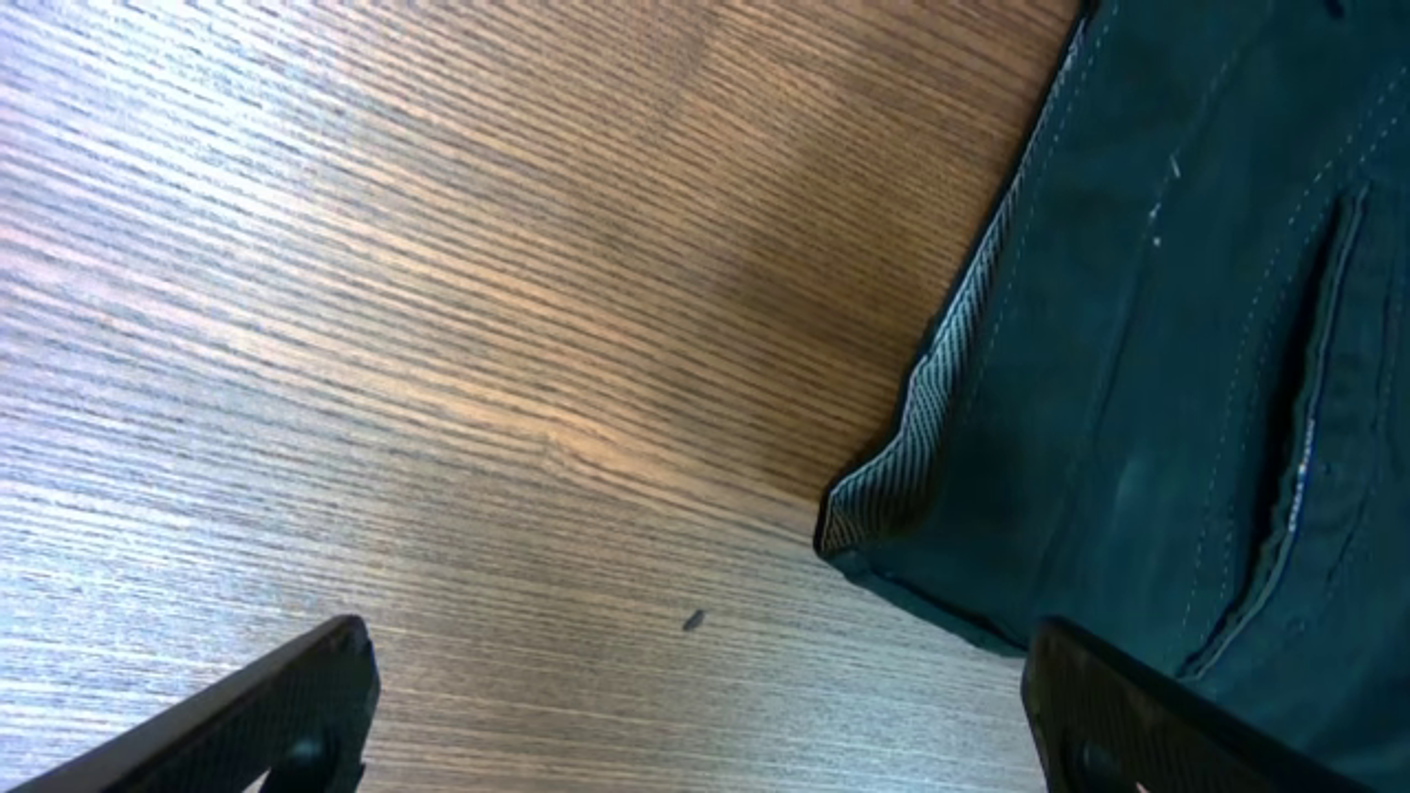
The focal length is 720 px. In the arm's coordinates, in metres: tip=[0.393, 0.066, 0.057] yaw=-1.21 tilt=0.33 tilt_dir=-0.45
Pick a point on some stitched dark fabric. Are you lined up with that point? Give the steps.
Stitched dark fabric: at (1133, 476)
Going straight down, the gripper lands at: (627, 479)
Gap right in the picture ≈ 0.138 m
Gap up in the picture ≈ -0.009 m
Picture right, in the arm's axes = (cos(yaw), sin(yaw)) = (cos(-1.21), sin(-1.21)) = (0.353, -0.936)
Picture up, in the arm's axes = (-sin(yaw), cos(yaw)) = (0.936, 0.353)
Move = gap right * picture right + gap up * picture up = 0.138 * (0.353, -0.936) + (-0.009) * (0.936, 0.353) = (0.040, -0.132) m
New position = tip + move = (0.393, 0.066) + (0.040, -0.132) = (0.433, -0.066) m
Distance to move = sqrt(0.040^2 + (-0.132)^2) = 0.138 m
Lined up (within 0.02 m)? 0.138 >= 0.02, so no
